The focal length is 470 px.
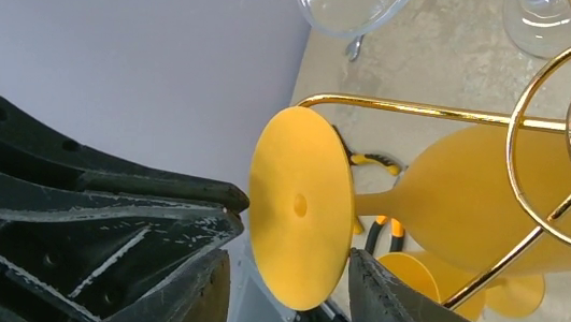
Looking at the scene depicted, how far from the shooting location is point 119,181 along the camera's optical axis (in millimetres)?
191

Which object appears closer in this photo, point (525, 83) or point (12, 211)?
point (12, 211)

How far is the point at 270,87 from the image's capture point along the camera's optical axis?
0.761 m

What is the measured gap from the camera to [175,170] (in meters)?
0.741

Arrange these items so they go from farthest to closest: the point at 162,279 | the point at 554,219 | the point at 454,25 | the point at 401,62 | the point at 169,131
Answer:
the point at 169,131 > the point at 401,62 > the point at 454,25 > the point at 162,279 > the point at 554,219

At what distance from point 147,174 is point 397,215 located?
4.15 inches

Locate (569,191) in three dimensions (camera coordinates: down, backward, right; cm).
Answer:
(1.4, -20.9, 13.0)

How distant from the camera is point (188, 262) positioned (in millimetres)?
193

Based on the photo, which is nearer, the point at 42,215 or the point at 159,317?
the point at 159,317

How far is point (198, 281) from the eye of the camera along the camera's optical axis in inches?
4.21

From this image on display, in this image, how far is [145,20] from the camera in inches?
24.55

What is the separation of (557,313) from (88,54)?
1.986 feet

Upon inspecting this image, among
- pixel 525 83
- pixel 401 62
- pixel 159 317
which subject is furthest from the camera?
pixel 401 62

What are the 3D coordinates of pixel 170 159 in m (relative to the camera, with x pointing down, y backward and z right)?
(-0.002, -0.729, -0.179)

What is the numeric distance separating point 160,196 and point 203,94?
21.21 inches

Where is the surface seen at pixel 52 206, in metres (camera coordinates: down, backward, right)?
(0.017, -0.176, -0.088)

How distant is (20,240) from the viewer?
186mm

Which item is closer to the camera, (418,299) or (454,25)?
(418,299)

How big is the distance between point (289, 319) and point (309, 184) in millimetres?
651

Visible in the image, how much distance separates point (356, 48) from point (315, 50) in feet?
0.305

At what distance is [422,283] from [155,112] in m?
0.473

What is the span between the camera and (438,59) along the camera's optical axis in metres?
0.541

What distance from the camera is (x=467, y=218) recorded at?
19.7 cm
